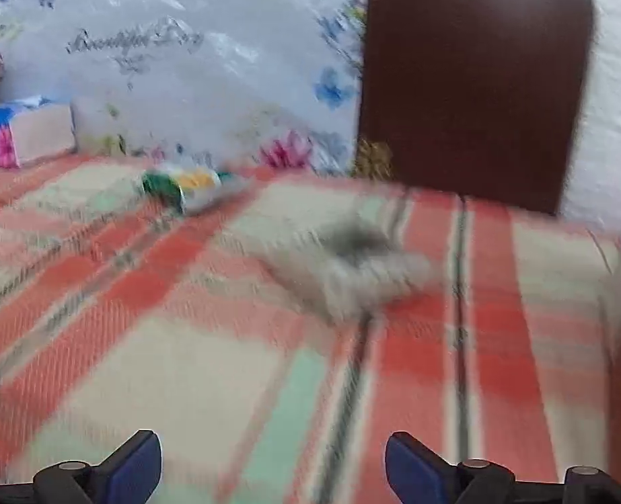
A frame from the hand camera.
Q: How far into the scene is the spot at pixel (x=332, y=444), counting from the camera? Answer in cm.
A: I'd estimate 18.0 centimeters.
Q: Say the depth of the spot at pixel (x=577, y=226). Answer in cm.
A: Close to 40.0 centimeters.
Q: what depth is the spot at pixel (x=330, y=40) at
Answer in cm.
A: Maybe 43.7 centimeters.
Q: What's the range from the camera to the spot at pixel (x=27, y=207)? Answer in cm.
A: Estimated at 36.1 centimeters.
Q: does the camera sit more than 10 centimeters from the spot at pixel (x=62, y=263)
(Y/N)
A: Y
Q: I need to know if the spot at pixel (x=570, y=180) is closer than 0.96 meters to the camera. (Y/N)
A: Y
